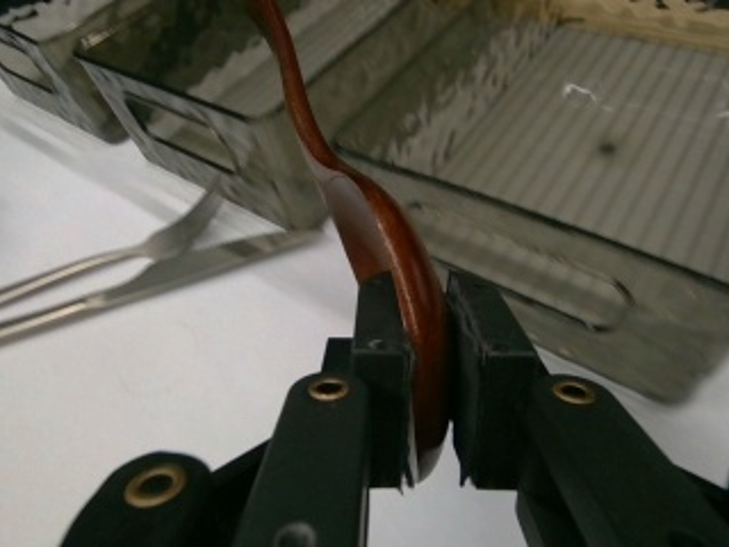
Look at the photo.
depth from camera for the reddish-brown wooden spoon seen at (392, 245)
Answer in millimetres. 96 millimetres
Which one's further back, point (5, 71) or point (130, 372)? point (5, 71)
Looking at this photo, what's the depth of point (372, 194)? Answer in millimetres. 108 millimetres
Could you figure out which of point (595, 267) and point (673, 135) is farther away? point (673, 135)
